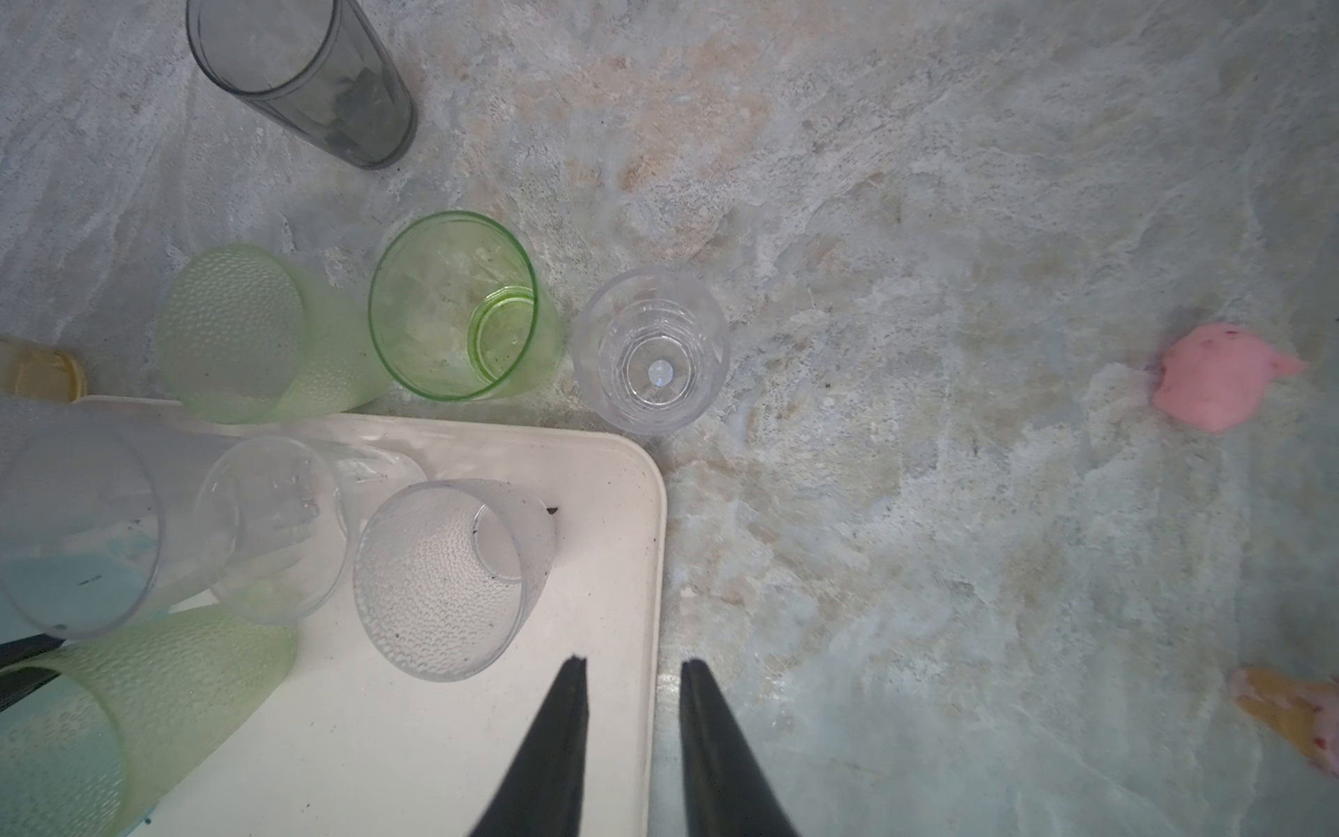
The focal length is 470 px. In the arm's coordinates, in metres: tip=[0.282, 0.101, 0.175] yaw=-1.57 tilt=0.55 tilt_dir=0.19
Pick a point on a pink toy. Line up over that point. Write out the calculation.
Pink toy: pixel (1192, 396)
Going straight down, the gripper lands at: (663, 541)
Gap right in the picture ≈ 0.245 m
Gap up in the picture ≈ 0.066 m
Picture right, in the arm's axes = (cos(yaw), sin(yaw)) = (cos(-1.57), sin(-1.57)) = (0.001, -1.000)
Picture up, in the arm's axes = (-sin(yaw), cos(yaw)) = (1.000, 0.001)
Move = gap right × picture right + gap up × picture up = 0.245 × (0.001, -1.000) + 0.066 × (1.000, 0.001) = (0.066, -0.245) m
Goal = tip + move = (0.282, 0.101) + (0.066, -0.245) = (0.348, -0.144) m
Distance to move = √(0.066² + (-0.245)²) = 0.254 m
Already lined up (within 0.02 m)? 0.254 ≥ 0.02, so no
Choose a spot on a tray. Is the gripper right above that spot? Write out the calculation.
Tray: pixel (369, 751)
Going straight down, the gripper lands at: (663, 541)
Gap right in the picture ≈ -0.170 m
Gap up in the picture ≈ -0.117 m
Picture right, in the arm's axes = (cos(yaw), sin(yaw)) = (cos(-1.57), sin(-1.57)) = (0.001, -1.000)
Picture up, in the arm's axes = (-sin(yaw), cos(yaw)) = (1.000, 0.001)
Move = gap right × picture right + gap up × picture up = -0.170 × (0.001, -1.000) + (-0.117) × (1.000, 0.001) = (-0.117, 0.170) m
Goal = tip + move = (0.282, 0.101) + (-0.117, 0.170) = (0.165, 0.271) m
Distance to move = √((-0.117)² + 0.170²) = 0.206 m
Lined up (within 0.02 m)? 0.206 ≥ 0.02, so no
